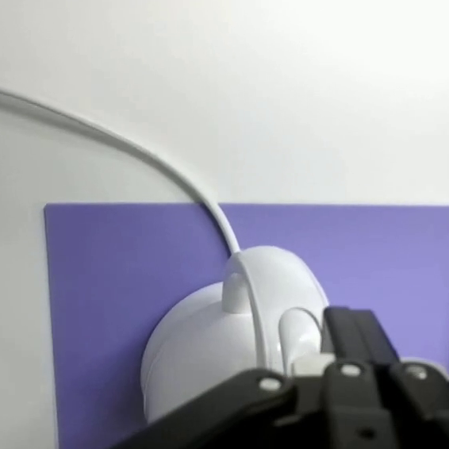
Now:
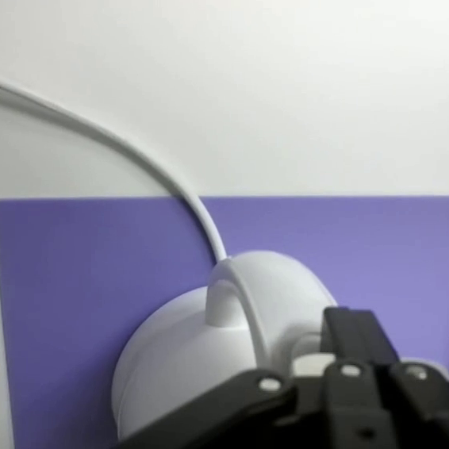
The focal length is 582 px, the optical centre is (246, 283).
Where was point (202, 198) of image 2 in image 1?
[221, 205]
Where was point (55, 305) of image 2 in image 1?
[94, 295]
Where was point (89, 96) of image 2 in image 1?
[126, 118]
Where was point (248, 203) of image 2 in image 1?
[261, 210]
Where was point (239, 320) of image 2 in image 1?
[248, 309]
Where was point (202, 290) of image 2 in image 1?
[219, 285]
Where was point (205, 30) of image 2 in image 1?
[224, 62]
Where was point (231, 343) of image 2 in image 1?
[240, 327]
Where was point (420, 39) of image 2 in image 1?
[415, 67]
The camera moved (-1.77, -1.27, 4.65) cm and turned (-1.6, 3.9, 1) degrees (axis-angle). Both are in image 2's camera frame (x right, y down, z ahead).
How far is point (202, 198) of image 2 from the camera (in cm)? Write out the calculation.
Same point in image 1: (221, 205)
Lens distortion: small
Corrected for the turn = (221, 205) rotated by (1.6, -3.9, -1) degrees = (179, 189)
Disparity in x = 179 - 202 = -23 px
Pixels from centre = 179 - 246 = -67 px
Depth = (focal length * move right - pixels from centre * move ahead) / disparity = (582 * (-1.77) - (-67) * 4.65) / (-23) = (-1030.14 - (-311.55)) / (-23) = -718.59 / (-23) = 31.2 cm
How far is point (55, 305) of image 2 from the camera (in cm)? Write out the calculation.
Same point in image 1: (94, 295)
Lens distortion: small
Corrected for the turn = (94, 295) rotated by (1.6, -3.9, -1) degrees = (51, 282)
Disparity in y = 282 - 305 = -23 px
Pixels from centre = 282 - 283 = -1 px
Depth = (focal length * move down - pixels from centre * move ahead) / disparity = (582 * (-1.27) - (-1) * 4.65) / (-23) = (-739.14 - (-4.65)) / (-23) = -734.49 / (-23) = 31.9 cm
